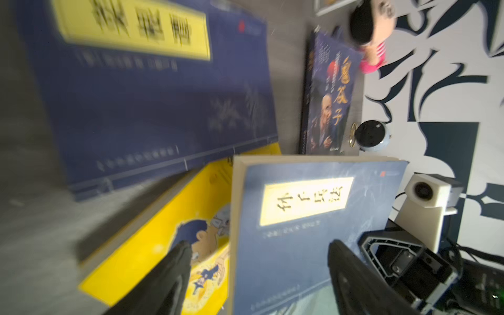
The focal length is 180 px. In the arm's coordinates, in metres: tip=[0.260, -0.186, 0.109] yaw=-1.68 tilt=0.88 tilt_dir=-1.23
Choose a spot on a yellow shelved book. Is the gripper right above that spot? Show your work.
Yellow shelved book: at (188, 214)
Spot straight below the gripper: (184, 206)
Gap right in the picture ≈ 0.003 m
Gap up in the picture ≈ -0.009 m
Picture right, in the arm's axes = (cos(yaw), sin(yaw)) = (cos(-1.68), sin(-1.68)) = (-0.109, -0.994)
Picture up, in the arm's axes = (-sin(yaw), cos(yaw)) = (0.994, -0.109)
Move = gap right × picture right + gap up × picture up = 0.003 × (-0.109, -0.994) + (-0.009) × (0.994, -0.109) = (-0.009, -0.002) m
Goal = tip + move = (0.260, -0.186) + (-0.009, -0.002) = (0.251, -0.188) m
Distance to move = √((-0.009)² + (-0.002)²) = 0.009 m
Lined up (within 0.02 m)? 0.009 < 0.02, so yes
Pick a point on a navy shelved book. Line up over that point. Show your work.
Navy shelved book: at (153, 73)
Spot straight below the gripper: (184, 206)
Gap right in the picture ≈ -0.018 m
Gap up in the picture ≈ 0.099 m
Picture right, in the arm's axes = (cos(yaw), sin(yaw)) = (cos(-1.68), sin(-1.68)) = (-0.109, -0.994)
Picture up, in the arm's axes = (-sin(yaw), cos(yaw)) = (0.994, -0.109)
Move = gap right × picture right + gap up × picture up = -0.018 × (-0.109, -0.994) + 0.099 × (0.994, -0.109) = (0.100, 0.007) m
Goal = tip + move = (0.260, -0.186) + (0.100, 0.007) = (0.360, -0.179) m
Distance to move = √(0.100² + 0.007²) = 0.100 m
Lined up already (within 0.02 m)? 0.100 ≥ 0.02, so no
